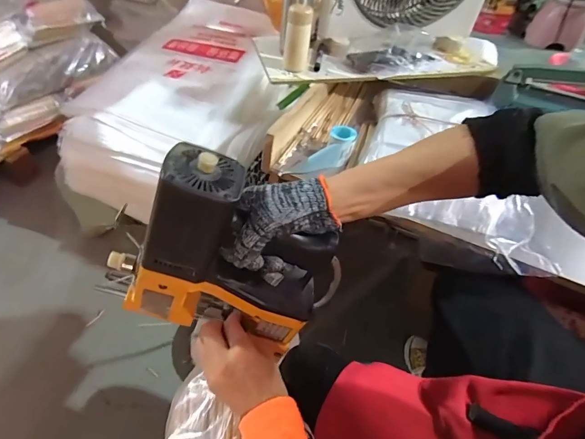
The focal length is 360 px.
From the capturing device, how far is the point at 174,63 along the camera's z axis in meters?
0.998

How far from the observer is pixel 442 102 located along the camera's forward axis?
2.645 ft

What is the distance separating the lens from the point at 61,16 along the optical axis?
3.892ft

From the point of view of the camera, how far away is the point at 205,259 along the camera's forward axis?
36.1 centimetres

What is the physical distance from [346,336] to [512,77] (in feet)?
2.372

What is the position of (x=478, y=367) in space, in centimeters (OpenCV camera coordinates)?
(32.1, 25.8, 66.2)

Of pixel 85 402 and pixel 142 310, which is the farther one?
pixel 85 402

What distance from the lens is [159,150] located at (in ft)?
2.709

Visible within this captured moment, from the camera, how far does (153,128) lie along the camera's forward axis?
0.843m

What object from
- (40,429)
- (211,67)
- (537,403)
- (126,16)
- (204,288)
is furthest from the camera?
(126,16)

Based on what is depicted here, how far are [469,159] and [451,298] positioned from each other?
0.393m

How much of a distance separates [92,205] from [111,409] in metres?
0.608

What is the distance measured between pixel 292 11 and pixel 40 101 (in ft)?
3.290

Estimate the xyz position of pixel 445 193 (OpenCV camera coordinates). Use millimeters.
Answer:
(152, -27, 379)

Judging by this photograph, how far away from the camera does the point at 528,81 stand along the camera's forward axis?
799 mm

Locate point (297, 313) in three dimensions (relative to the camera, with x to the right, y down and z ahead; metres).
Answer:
(0.004, 0.103, 0.396)

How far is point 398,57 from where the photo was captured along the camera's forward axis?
0.813 m

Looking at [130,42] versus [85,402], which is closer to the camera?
[85,402]

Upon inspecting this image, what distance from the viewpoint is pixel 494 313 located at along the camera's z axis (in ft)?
2.126

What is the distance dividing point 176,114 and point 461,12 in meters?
0.710

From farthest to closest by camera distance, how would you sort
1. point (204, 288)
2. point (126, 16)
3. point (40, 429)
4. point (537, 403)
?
point (126, 16), point (40, 429), point (537, 403), point (204, 288)

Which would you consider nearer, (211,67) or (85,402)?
(85,402)

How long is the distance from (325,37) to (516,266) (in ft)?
2.062
